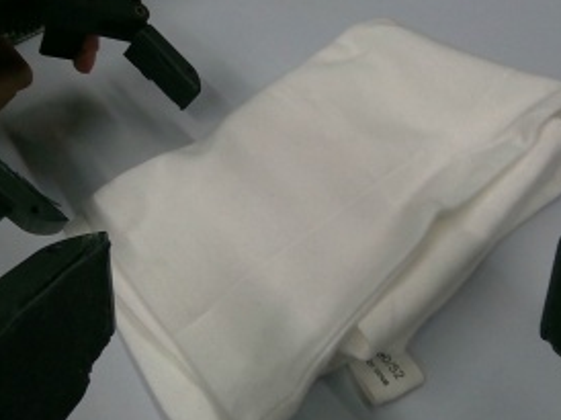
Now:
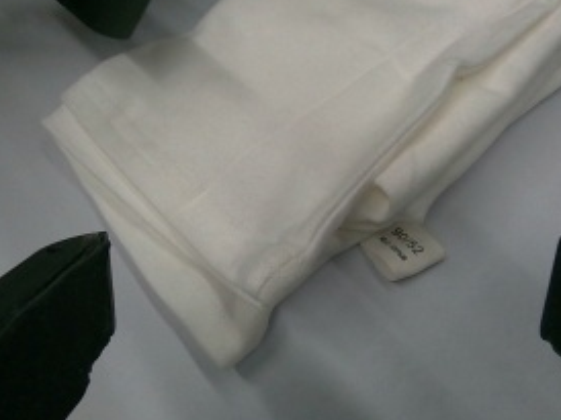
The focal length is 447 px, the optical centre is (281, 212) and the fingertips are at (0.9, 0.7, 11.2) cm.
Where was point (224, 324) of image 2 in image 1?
out of view
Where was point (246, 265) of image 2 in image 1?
[241, 403]
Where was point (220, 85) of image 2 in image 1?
[225, 204]
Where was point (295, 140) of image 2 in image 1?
[291, 266]
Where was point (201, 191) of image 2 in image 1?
[204, 312]
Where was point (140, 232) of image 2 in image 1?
[148, 344]
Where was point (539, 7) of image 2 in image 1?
[514, 149]
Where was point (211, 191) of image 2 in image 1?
[214, 313]
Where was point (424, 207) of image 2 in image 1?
[406, 340]
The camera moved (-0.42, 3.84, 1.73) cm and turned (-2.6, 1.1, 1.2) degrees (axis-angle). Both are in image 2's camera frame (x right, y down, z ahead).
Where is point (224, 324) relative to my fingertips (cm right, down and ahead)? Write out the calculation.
Same point in image 1: out of view, so can't triangulate
Depth ~ 13.5 cm
Right of the camera = (x - centre x) * depth / focal length = (224 - 281) * 13.5 / 447 = -1.7 cm
Down from the camera = (y - centre y) * depth / focal length = (324 - 212) * 13.5 / 447 = 3.4 cm
From the fingertips = (right, down, depth) - fingertips = (-1.7, 3.4, 13.5) - (0.9, 0.7, 11.2) = (-2.6, 2.7, 2.3) cm
If I closed now, would that point be between the fingertips? no
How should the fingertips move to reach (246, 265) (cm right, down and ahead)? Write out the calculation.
Same point in image 1: (241, 403)
Lens distortion: small
Without the rotation = (241, 403) rotated by (2.6, -1.1, -1.2) degrees = (237, 381)
Shift in y = 381 - 265 = 116 px
Pixels from centre = 381 - 212 = 169 px
Depth = (focal length * move down - pixels from centre * move ahead) / shift = (447 * 3.84 - 169 * 1.73) / 116 = (1716.48 - 292.37) / 116 = 1424.11 / 116 = 12.3 cm
Right of the camera = (x - centre x) * depth / focal length = (246 - 281) * 12.3 / 447 = -1.0 cm
Down from the camera = (y - centre y) * depth / focal length = (265 - 212) * 12.3 / 447 = 1.5 cm
From the fingertips = (right, down, depth) - fingertips = (-1.0, 1.5, 12.3) - (0.9, 0.7, 11.2) = (-1.9, 0.8, 1.1) cm
If I closed now, would that point be between the fingertips? maybe
